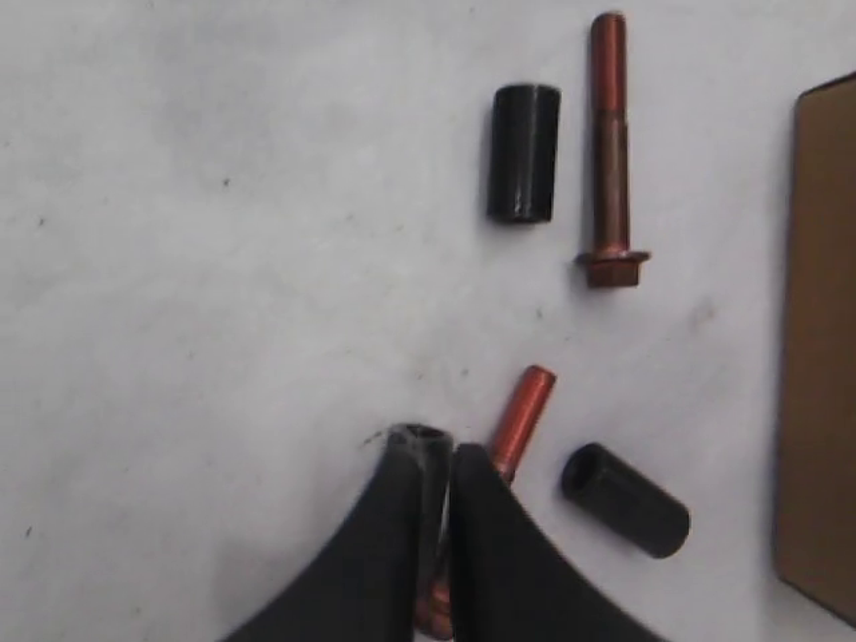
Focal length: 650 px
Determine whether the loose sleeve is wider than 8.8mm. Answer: yep
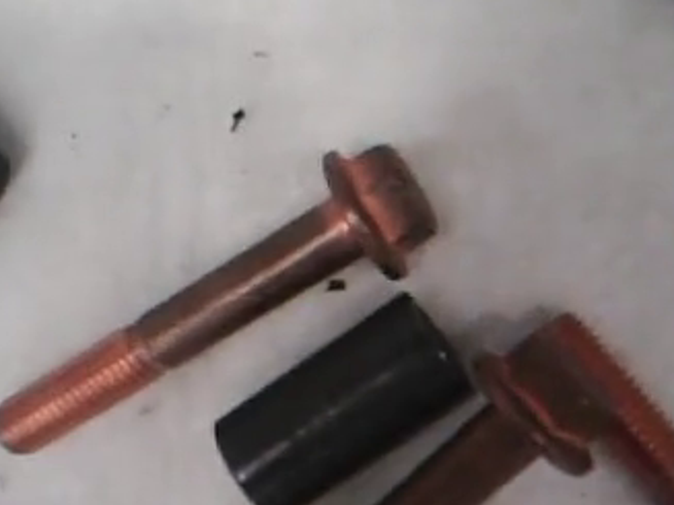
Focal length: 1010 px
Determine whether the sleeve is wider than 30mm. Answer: nope
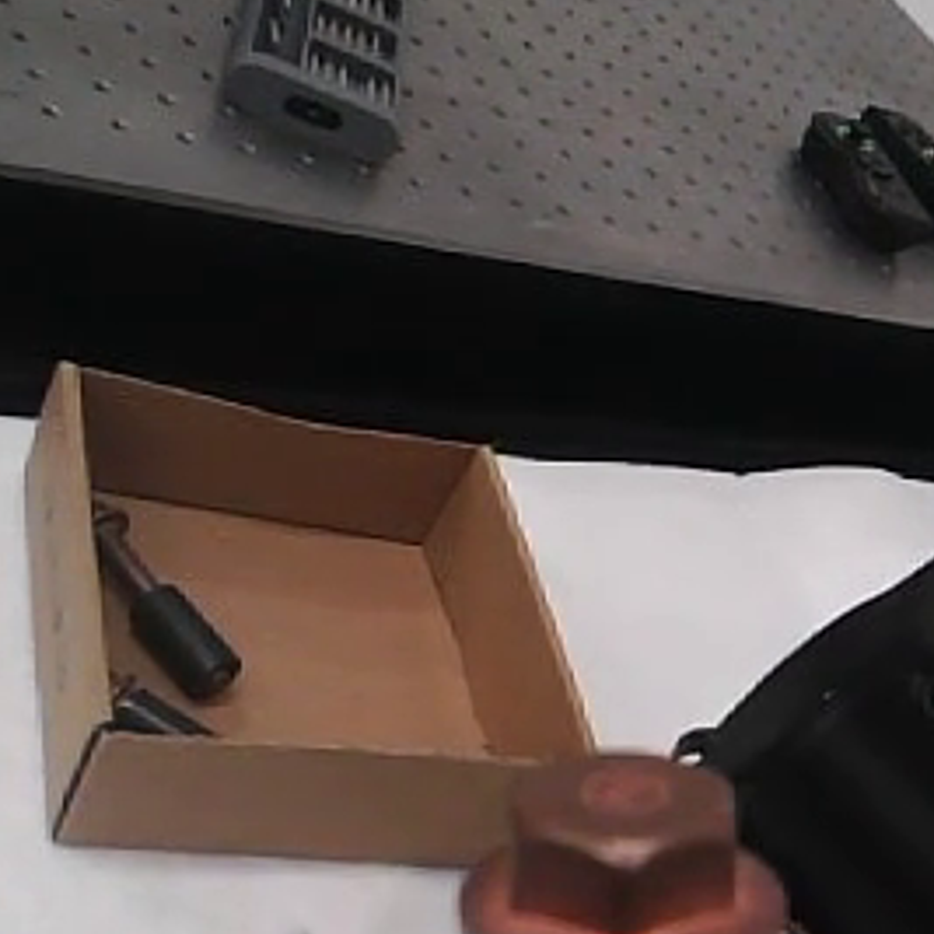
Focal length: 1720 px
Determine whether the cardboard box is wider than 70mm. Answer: yep
